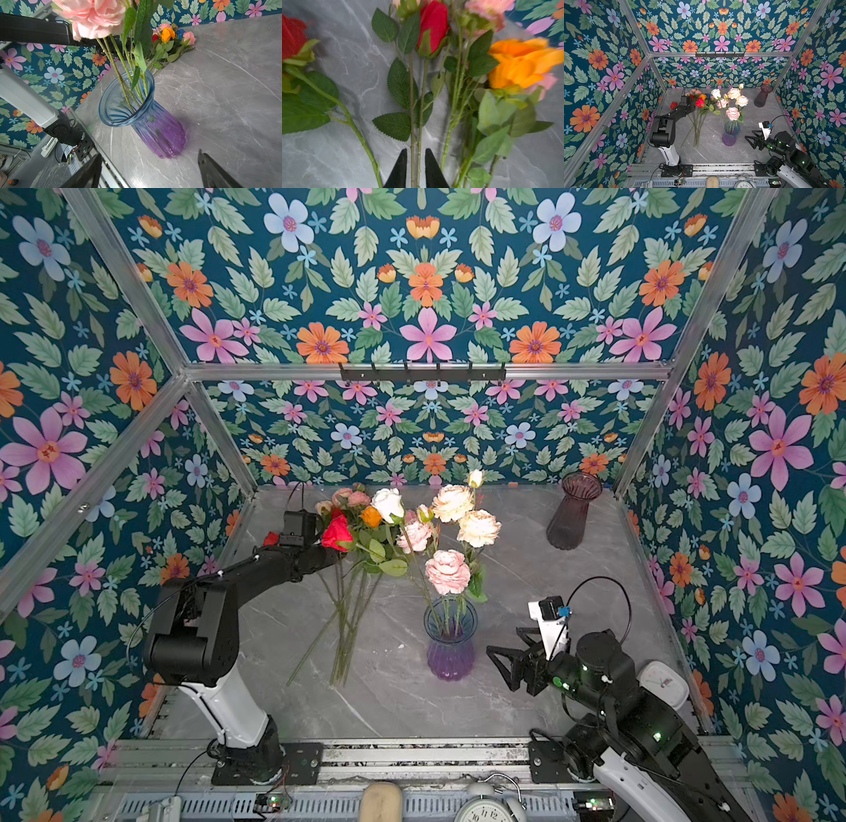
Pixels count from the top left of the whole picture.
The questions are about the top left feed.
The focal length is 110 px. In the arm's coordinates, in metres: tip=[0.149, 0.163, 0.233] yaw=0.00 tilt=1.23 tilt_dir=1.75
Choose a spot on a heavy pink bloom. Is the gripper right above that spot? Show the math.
Heavy pink bloom: pixel (94, 17)
Where the gripper would land: (194, 183)
Offset right in the picture ≈ -0.011 m
Offset up in the picture ≈ 0.090 m
Picture right, in the arm's axes = (cos(yaw), sin(yaw)) = (cos(0.00), sin(0.00)) = (1.000, 0.000)
Picture up, in the arm's axes = (-sin(yaw), cos(yaw)) = (0.000, 1.000)
Move = offset right * picture right + offset up * picture up = -0.011 * (1.000, 0.000) + 0.090 * (0.000, 1.000) = (-0.011, 0.090) m
Target = tip + move = (0.149, 0.163) + (-0.011, 0.090) = (0.138, 0.253) m
Distance to move = sqrt((-0.011)^2 + 0.090^2) = 0.091 m
Lined up (within 0.02 m)? 0.091 >= 0.02, so no
